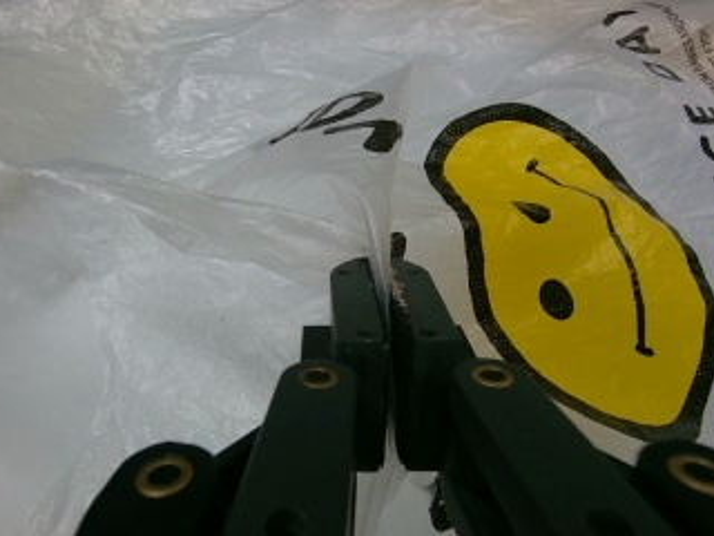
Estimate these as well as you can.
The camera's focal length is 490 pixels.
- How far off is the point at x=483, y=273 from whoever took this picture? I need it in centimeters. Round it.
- Somewhere near 20 cm.
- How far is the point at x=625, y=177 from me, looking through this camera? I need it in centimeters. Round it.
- Estimated at 22 cm.
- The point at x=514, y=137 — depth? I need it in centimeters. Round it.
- The depth is 23 cm.
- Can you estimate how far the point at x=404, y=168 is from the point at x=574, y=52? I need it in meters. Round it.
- Around 0.11 m, point to point.
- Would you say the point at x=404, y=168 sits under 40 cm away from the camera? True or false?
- true
